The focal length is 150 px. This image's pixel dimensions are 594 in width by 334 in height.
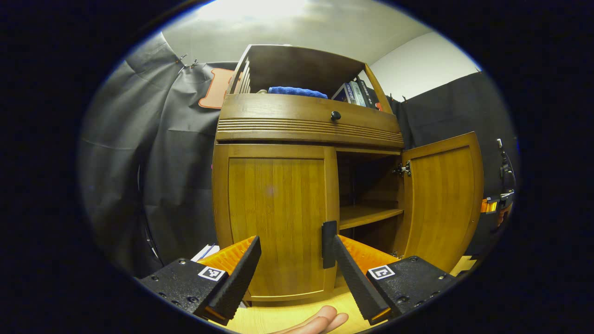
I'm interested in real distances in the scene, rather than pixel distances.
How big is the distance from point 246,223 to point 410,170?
0.482 meters

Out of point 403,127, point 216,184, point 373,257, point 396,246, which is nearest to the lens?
point 373,257

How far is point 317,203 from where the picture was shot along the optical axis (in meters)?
0.310

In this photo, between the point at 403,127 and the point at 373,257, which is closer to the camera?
the point at 373,257

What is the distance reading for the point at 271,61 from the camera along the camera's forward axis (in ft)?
1.637

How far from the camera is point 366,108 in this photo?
15.03 inches

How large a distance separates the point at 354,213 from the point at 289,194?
287mm

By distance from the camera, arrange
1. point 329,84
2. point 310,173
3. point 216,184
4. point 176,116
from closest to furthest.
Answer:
point 216,184 < point 310,173 < point 176,116 < point 329,84

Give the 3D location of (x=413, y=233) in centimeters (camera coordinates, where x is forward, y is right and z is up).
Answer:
(32.6, 38.4, -23.8)

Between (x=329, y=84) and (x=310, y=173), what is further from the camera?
(x=329, y=84)

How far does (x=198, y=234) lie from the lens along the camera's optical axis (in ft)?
1.635

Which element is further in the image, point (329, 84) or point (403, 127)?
point (403, 127)

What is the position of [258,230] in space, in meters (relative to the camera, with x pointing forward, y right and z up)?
(0.270, -0.075, -0.140)

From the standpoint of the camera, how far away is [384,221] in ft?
1.544

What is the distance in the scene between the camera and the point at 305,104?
1.104ft

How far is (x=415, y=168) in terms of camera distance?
1.146ft

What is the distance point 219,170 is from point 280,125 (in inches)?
6.53

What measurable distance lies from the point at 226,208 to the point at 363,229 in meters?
0.621

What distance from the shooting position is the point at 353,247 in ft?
0.378

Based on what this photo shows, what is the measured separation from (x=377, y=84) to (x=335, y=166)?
19.40 inches

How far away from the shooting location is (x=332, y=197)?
1.041 feet

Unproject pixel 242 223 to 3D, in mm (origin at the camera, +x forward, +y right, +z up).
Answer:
(263, -106, -121)

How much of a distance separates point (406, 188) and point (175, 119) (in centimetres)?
97.5
